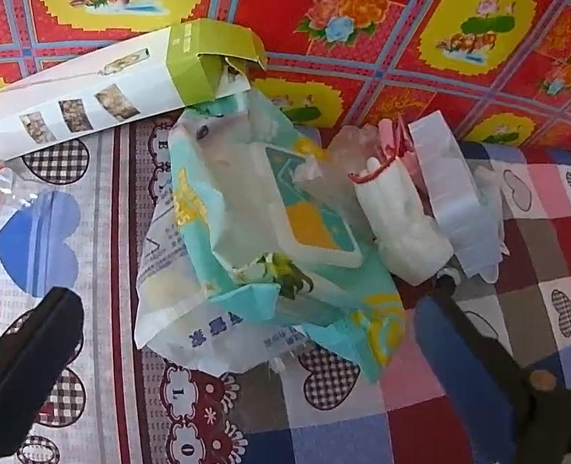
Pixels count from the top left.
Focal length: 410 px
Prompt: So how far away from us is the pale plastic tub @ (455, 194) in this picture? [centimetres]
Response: 23.9 centimetres.

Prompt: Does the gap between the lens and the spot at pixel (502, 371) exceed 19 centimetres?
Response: No.

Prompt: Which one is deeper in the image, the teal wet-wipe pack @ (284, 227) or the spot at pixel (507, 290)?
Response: The spot at pixel (507, 290).

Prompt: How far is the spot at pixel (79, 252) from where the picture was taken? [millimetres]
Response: 267 millimetres.

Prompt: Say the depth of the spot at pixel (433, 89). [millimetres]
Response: 361 millimetres.

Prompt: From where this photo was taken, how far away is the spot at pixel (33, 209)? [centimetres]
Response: 26.7 centimetres.

